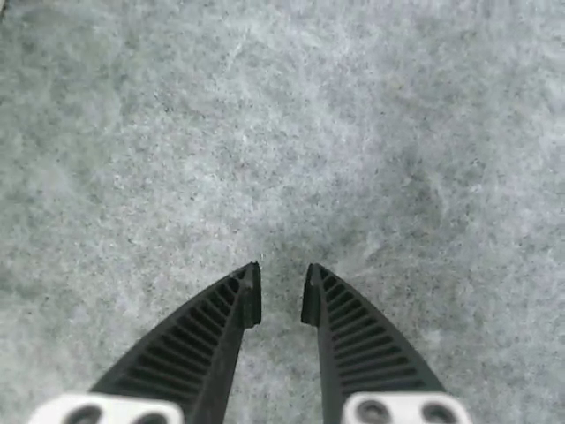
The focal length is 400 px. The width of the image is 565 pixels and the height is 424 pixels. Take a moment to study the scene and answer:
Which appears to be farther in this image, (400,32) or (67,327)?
(400,32)

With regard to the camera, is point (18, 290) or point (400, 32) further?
point (400, 32)

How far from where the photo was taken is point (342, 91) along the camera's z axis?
159 millimetres

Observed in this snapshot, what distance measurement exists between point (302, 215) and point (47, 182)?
0.094 metres

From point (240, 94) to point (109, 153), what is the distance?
0.177ft

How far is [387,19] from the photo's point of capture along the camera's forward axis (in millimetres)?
164

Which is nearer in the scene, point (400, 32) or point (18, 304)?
point (18, 304)

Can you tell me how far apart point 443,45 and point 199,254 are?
130 mm

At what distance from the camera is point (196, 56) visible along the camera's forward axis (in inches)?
6.11

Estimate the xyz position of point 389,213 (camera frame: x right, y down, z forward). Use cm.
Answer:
(3.9, 0.0, 15.7)

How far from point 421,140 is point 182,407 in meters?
0.130

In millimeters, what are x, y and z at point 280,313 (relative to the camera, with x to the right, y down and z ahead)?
(-4, 38, 149)

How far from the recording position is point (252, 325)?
0.398 ft

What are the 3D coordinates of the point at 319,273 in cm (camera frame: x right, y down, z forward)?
(0.9, 1.9, 12.7)

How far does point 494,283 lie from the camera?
0.520 ft

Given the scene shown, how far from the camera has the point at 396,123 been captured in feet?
0.526

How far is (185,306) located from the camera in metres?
0.102

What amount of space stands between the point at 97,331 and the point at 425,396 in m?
0.115

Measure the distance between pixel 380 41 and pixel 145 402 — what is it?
15.1 centimetres

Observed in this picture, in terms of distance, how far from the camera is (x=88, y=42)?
15.1cm

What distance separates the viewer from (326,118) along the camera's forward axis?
0.519 feet
